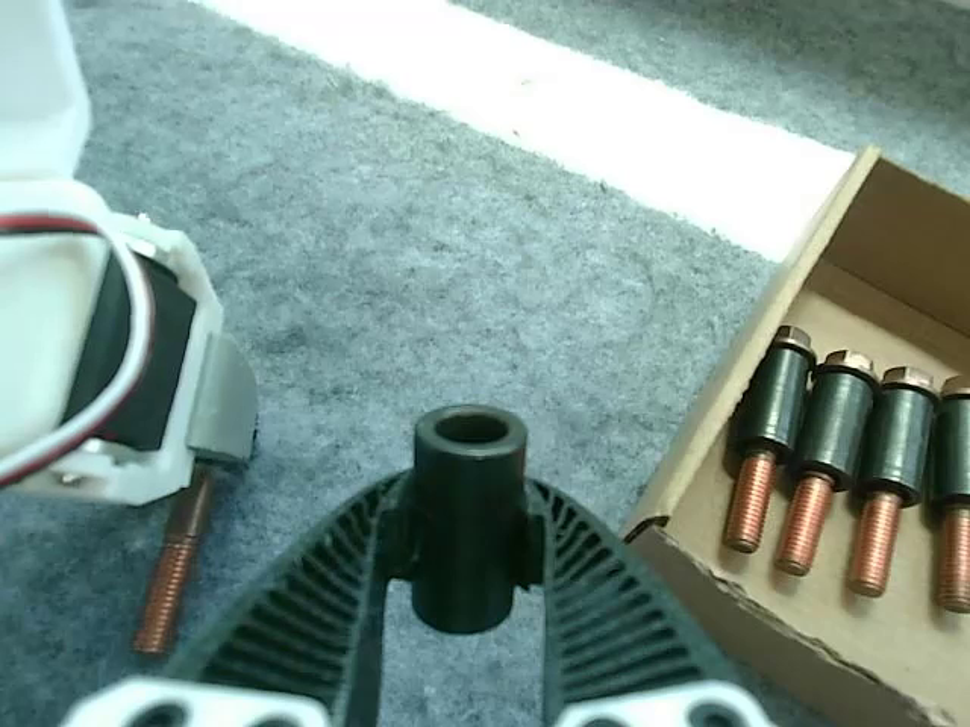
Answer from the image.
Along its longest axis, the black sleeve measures 4 cm.
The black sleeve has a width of 2 cm.
